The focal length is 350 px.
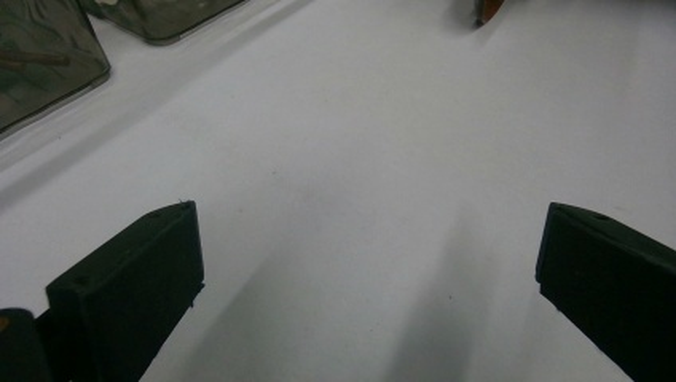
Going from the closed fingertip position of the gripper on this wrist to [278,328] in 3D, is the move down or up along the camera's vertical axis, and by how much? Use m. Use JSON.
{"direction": "down", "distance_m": 0.035}

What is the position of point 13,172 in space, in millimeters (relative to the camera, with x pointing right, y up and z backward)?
(-121, 7, -128)

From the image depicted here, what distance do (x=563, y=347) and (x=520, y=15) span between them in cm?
23.5

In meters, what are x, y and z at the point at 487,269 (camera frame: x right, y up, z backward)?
(0.055, -0.029, -0.127)

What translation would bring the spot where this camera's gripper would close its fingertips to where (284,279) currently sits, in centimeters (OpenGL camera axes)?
(-2.8, -2.2, -0.3)

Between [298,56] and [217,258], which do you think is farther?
[298,56]

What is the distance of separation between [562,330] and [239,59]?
18.6cm

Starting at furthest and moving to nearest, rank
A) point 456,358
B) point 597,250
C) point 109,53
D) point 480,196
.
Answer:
1. point 109,53
2. point 480,196
3. point 456,358
4. point 597,250

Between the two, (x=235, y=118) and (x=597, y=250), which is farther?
(x=235, y=118)

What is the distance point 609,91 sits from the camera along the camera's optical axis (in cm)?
20.6

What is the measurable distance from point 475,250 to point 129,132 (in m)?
0.149

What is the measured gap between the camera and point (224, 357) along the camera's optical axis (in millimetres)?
101

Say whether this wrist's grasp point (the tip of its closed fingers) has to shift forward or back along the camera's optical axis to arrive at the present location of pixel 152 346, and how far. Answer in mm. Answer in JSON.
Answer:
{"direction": "back", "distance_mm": 48}

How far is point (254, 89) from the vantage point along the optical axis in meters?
0.170

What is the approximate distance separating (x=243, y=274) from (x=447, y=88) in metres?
0.145

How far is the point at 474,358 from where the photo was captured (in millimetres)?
108

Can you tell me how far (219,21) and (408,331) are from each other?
194 mm

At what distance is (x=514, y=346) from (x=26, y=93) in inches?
8.03

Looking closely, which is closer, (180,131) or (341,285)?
(341,285)

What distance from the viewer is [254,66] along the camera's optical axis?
18.1 centimetres

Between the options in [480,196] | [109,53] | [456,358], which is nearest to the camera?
[456,358]

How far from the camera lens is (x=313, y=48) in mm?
197

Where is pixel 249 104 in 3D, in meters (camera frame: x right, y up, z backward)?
(-0.042, 0.041, -0.164)

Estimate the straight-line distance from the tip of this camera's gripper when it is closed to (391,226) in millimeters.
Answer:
24

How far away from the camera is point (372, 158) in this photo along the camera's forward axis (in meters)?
0.153

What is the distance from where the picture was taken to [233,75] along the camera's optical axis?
0.175 meters

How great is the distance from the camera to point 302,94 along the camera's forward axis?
172 millimetres
